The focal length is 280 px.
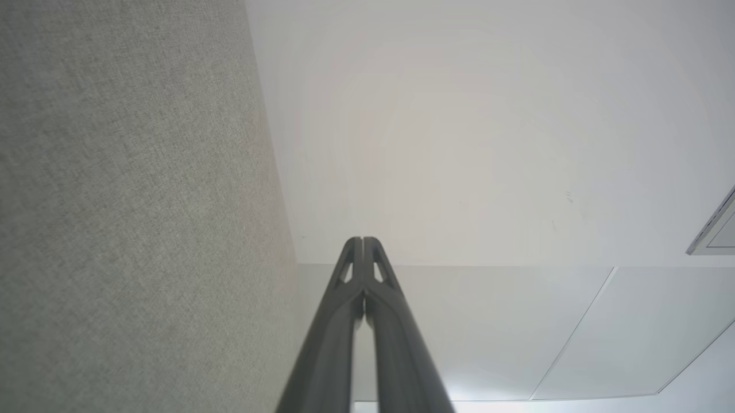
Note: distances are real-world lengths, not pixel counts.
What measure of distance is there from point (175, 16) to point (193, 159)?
9.8 cm

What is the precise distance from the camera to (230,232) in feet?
0.83

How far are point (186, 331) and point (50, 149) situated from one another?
14.1 cm

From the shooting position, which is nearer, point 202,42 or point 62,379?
point 62,379

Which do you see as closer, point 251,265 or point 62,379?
point 62,379

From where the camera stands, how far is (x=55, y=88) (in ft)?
0.37

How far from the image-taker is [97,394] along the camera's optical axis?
0.425 feet

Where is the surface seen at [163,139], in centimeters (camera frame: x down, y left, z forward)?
(-3.6, 12.7, 17.5)

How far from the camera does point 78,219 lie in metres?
0.12

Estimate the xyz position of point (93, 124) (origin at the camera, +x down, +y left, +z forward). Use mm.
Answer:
(-35, 129, 129)

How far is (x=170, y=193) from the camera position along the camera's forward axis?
0.591ft

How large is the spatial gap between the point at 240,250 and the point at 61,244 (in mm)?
161

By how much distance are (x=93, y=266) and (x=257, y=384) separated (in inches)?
9.77

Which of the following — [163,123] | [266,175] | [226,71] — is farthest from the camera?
[266,175]

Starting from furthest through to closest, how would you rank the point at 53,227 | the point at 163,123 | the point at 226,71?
1. the point at 226,71
2. the point at 163,123
3. the point at 53,227

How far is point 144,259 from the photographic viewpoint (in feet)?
0.52

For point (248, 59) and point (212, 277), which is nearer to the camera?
point (212, 277)

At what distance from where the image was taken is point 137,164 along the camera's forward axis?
0.508 ft

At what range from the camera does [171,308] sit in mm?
179

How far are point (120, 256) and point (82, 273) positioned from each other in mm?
20

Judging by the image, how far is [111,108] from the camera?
0.14 meters

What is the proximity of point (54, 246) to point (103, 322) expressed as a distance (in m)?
0.05

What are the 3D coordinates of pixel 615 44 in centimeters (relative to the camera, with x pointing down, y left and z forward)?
(-22.6, -37.1, 39.6)
